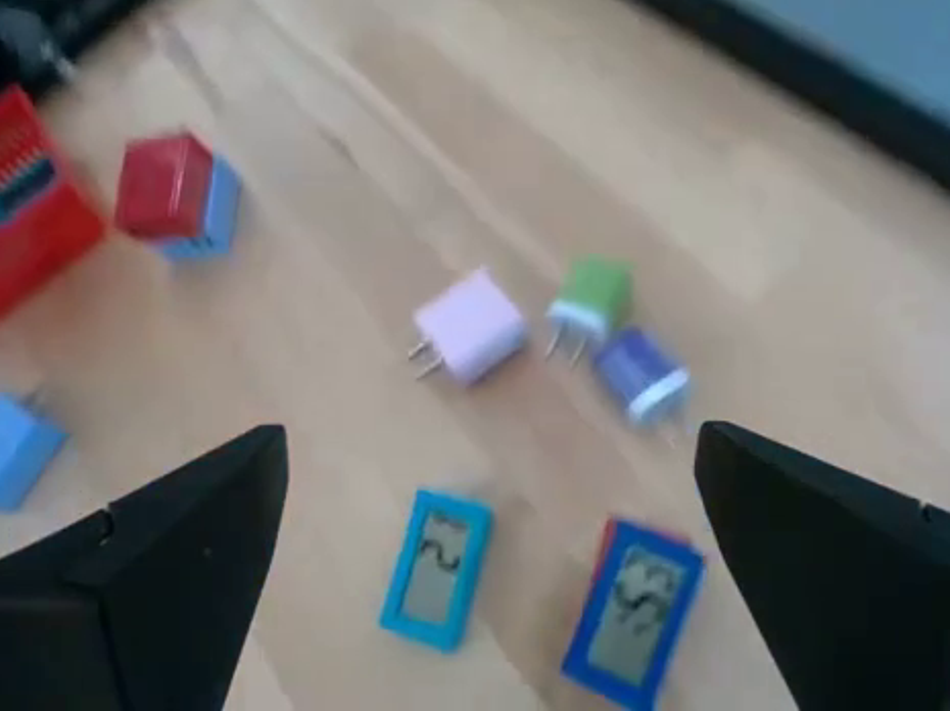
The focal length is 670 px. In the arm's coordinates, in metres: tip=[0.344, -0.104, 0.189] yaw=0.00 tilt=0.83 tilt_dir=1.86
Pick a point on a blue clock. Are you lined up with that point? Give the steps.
Blue clock: pixel (652, 566)
Where the gripper would land, going straight down: (596, 562)
Offset right in the image ~ 0.021 m
Offset up in the image ~ -0.003 m
Image right, in the arm's axes = (cos(yaw), sin(yaw)) = (cos(0.00), sin(0.00)) = (1.000, 0.000)
Image up, in the arm's axes = (-sin(yaw), cos(yaw)) = (0.000, 1.000)
Move = offset right * image right + offset up * image up = 0.021 * (1.000, 0.000) + (-0.003) * (0.000, 1.000) = (0.021, -0.003) m
Goal = tip + move = (0.344, -0.104) + (0.021, -0.003) = (0.365, -0.107) m
Length of the move = sqrt(0.021**2 + (-0.003)**2) = 0.021 m
Lined up (within 0.02 m)? 0.021 >= 0.02, so no
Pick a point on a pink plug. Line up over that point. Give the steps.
Pink plug: pixel (470, 323)
Where the gripper would land, going straight down: (596, 562)
Offset right in the image ~ -0.050 m
Offset up in the image ~ 0.111 m
Image right, in the arm's axes = (cos(yaw), sin(yaw)) = (cos(0.00), sin(0.00)) = (1.000, 0.000)
Image up, in the arm's axes = (-sin(yaw), cos(yaw)) = (0.000, 1.000)
Move = offset right * image right + offset up * image up = -0.050 * (1.000, 0.000) + 0.111 * (0.000, 1.000) = (-0.050, 0.111) m
Goal = tip + move = (0.344, -0.104) + (-0.050, 0.111) = (0.294, 0.007) m
Length of the move = sqrt((-0.050)**2 + 0.111**2) = 0.122 m
Lined up already (within 0.02 m)? 0.122 >= 0.02, so no
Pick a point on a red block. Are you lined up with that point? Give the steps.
Red block: pixel (166, 160)
Where the gripper would land, going straight down: (596, 562)
Offset right in the image ~ -0.219 m
Offset up in the image ~ 0.222 m
Image right, in the arm's axes = (cos(yaw), sin(yaw)) = (cos(0.00), sin(0.00)) = (1.000, 0.000)
Image up, in the arm's axes = (-sin(yaw), cos(yaw)) = (0.000, 1.000)
Move = offset right * image right + offset up * image up = -0.219 * (1.000, 0.000) + 0.222 * (0.000, 1.000) = (-0.219, 0.222) m
Goal = tip + move = (0.344, -0.104) + (-0.219, 0.222) = (0.125, 0.118) m
Length of the move = sqrt((-0.219)**2 + 0.222**2) = 0.312 m
Lined up (within 0.02 m)? 0.312 >= 0.02, so no
